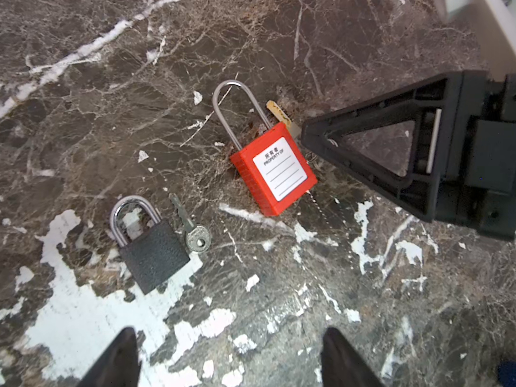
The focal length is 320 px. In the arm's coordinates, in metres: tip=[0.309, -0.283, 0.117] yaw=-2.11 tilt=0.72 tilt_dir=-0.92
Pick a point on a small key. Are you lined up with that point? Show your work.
Small key: at (190, 225)
Going straight down, the gripper lands at: (168, 287)
Gap right in the image ≈ 0.013 m
Gap up in the image ≈ 0.035 m
Image right, in the arm's axes = (cos(yaw), sin(yaw)) = (cos(-2.11), sin(-2.11)) = (-0.513, -0.858)
Image up, in the arm's axes = (-sin(yaw), cos(yaw)) = (0.858, -0.513)
Move = gap right * image right + gap up * image up = 0.013 * (-0.513, -0.858) + 0.035 * (0.858, -0.513) = (0.023, -0.029) m
New position = tip + move = (0.309, -0.283) + (0.023, -0.029) = (0.332, -0.312) m
Distance to move = sqrt(0.023^2 + (-0.029)^2) = 0.037 m
Lined up (within 0.02 m)? 0.037 >= 0.02, so no
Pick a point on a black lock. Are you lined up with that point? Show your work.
Black lock: at (150, 254)
Going straight down, the gripper lands at: (168, 287)
Gap right in the image ≈ -0.013 m
Gap up in the image ≈ 0.019 m
Image right, in the arm's axes = (cos(yaw), sin(yaw)) = (cos(-2.11), sin(-2.11)) = (-0.513, -0.858)
Image up, in the arm's axes = (-sin(yaw), cos(yaw)) = (0.858, -0.513)
Move = gap right * image right + gap up * image up = -0.013 * (-0.513, -0.858) + 0.019 * (0.858, -0.513) = (0.023, 0.001) m
New position = tip + move = (0.309, -0.283) + (0.023, 0.001) = (0.332, -0.282) m
Distance to move = sqrt(0.023^2 + 0.001^2) = 0.023 m
Lined up (within 0.02 m)? 0.023 >= 0.02, so no
